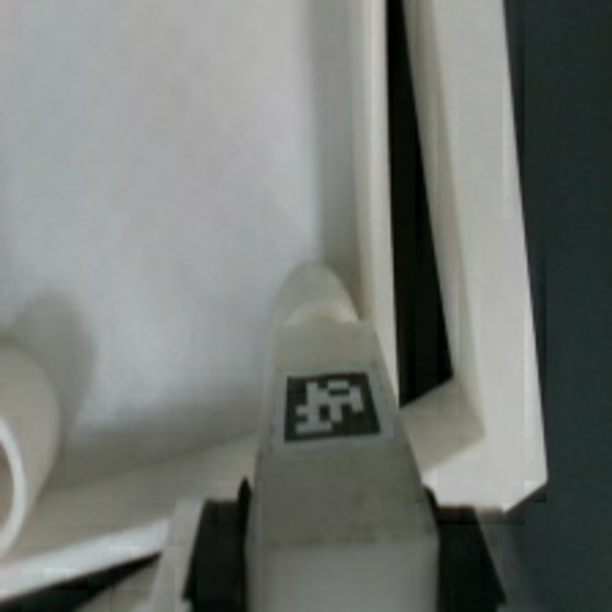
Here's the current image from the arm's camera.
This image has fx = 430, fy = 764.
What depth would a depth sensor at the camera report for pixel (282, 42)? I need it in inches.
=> It's roughly 5.8 inches from the lens.
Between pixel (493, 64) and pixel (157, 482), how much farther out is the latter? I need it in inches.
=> Roughly 1.1 inches farther from the camera.
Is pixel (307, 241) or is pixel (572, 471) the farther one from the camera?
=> Probably pixel (572, 471).
